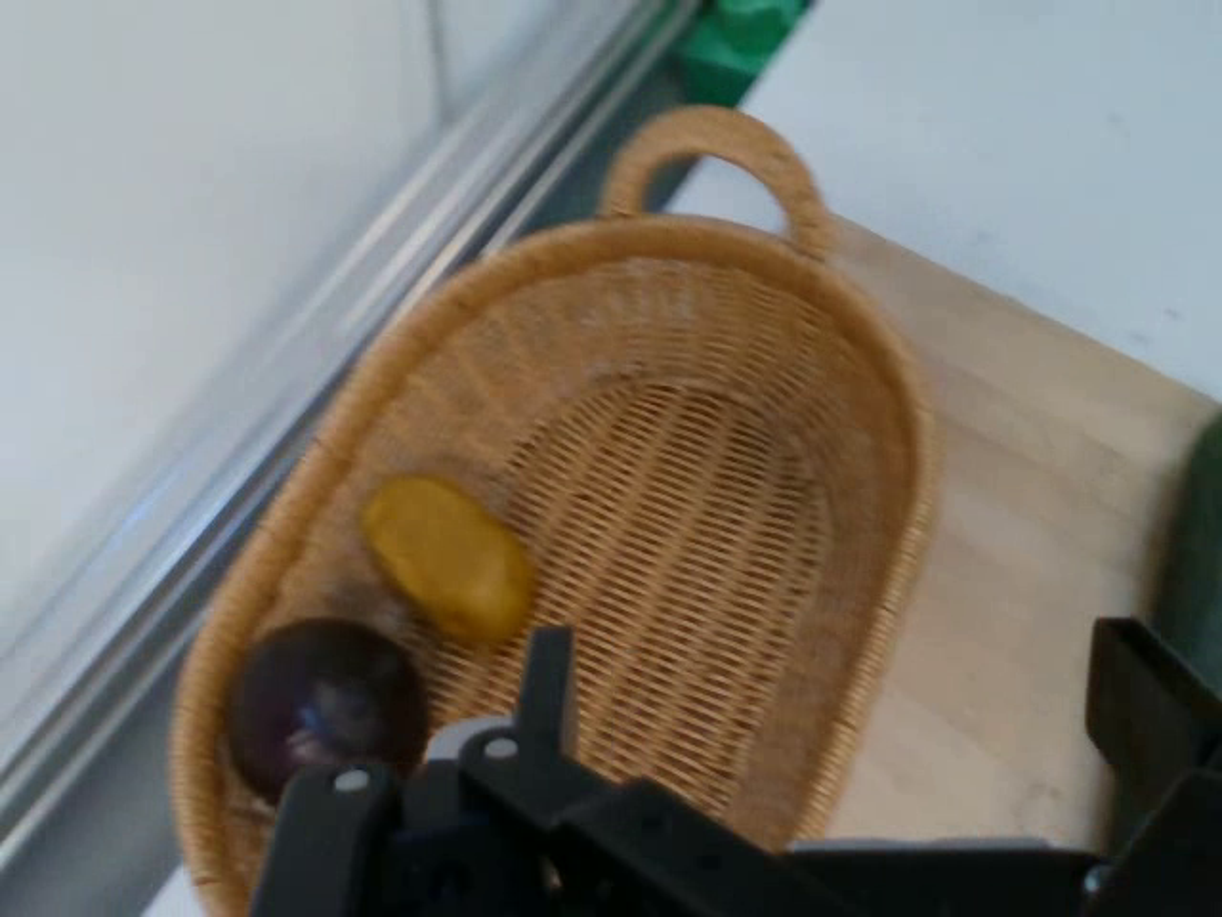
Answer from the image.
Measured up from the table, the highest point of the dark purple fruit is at nine centimetres.
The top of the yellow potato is eight centimetres above the table.
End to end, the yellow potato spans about nine centimetres.
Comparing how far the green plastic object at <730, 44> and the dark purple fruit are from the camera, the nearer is the dark purple fruit.
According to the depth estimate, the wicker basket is fifty-four centimetres from the camera.
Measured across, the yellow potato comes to five centimetres.
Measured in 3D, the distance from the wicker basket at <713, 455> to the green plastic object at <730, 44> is forty-two centimetres.
